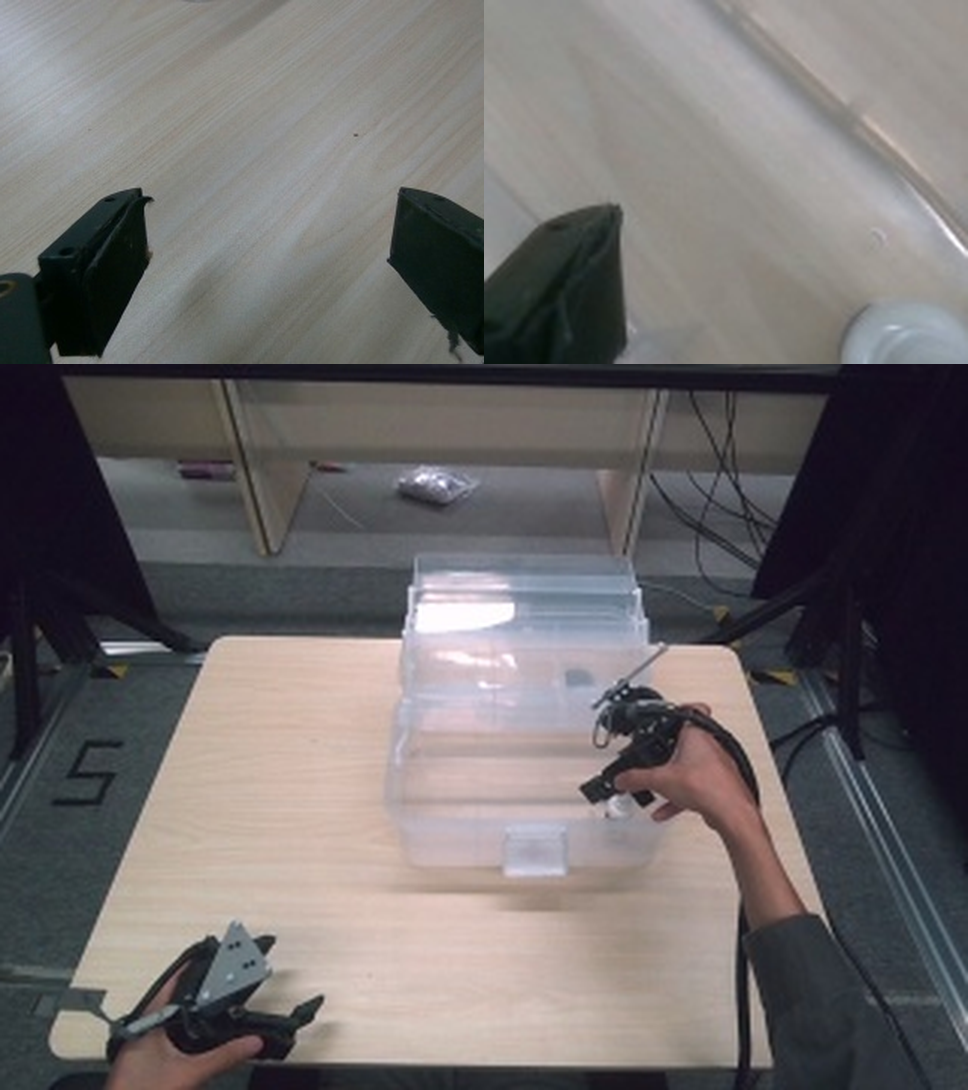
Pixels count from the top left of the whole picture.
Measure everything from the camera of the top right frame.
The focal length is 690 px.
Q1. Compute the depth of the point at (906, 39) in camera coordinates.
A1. roughly 0.219 meters

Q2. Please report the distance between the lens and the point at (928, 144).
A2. roughly 0.213 meters

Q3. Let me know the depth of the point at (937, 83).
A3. roughly 0.216 meters

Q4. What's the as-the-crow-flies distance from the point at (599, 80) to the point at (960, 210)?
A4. roughly 0.121 meters

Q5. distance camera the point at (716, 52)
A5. roughly 0.223 meters

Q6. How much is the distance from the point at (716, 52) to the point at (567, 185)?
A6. roughly 0.063 meters

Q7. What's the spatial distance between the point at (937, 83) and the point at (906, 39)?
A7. roughly 0.018 meters

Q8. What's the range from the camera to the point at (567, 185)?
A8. roughly 0.221 meters

